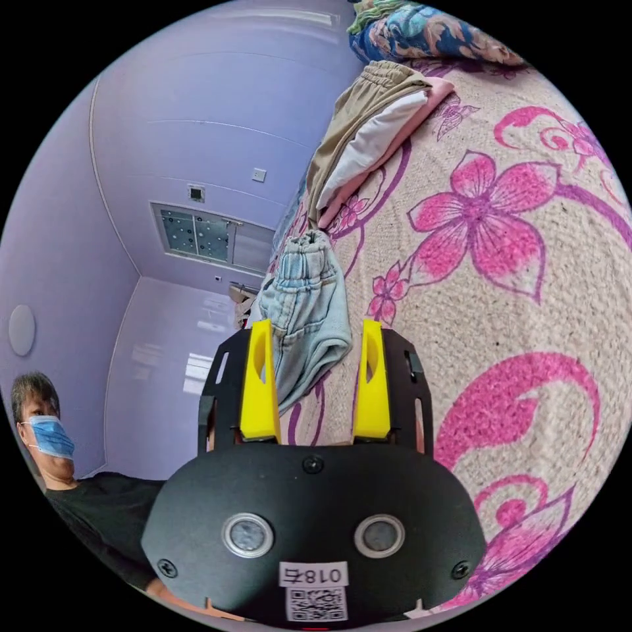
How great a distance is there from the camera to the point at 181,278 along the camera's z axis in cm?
230.5

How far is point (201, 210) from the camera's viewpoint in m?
1.33

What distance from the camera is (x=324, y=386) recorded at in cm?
22.6

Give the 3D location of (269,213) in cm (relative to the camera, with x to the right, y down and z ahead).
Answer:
(-41.8, -93.4, 139.7)

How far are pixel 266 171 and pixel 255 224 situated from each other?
0.55 m

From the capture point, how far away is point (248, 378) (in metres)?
0.08

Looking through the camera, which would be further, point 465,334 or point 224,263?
point 224,263

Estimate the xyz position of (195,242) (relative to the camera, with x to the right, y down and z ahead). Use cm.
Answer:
(-139.2, -91.1, 171.6)

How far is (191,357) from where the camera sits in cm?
230.5

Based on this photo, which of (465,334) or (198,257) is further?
(198,257)

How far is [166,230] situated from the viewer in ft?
4.91

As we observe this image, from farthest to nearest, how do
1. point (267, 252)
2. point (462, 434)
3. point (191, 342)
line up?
point (191, 342)
point (267, 252)
point (462, 434)

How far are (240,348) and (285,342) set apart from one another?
0.10 metres

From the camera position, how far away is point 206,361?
93.90 inches

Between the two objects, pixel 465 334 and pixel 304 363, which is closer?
pixel 465 334

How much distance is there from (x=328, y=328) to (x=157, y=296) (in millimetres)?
3329

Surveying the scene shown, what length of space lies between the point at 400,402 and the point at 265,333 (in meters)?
0.08

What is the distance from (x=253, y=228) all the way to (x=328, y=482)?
1.89 metres

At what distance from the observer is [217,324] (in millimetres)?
2582

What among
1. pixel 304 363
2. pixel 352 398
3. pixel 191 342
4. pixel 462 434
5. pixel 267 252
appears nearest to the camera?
pixel 462 434

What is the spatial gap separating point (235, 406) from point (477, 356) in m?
0.12

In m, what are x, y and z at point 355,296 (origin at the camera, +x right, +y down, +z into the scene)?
(0.041, -0.030, 0.205)

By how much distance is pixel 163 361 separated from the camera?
6.939 ft
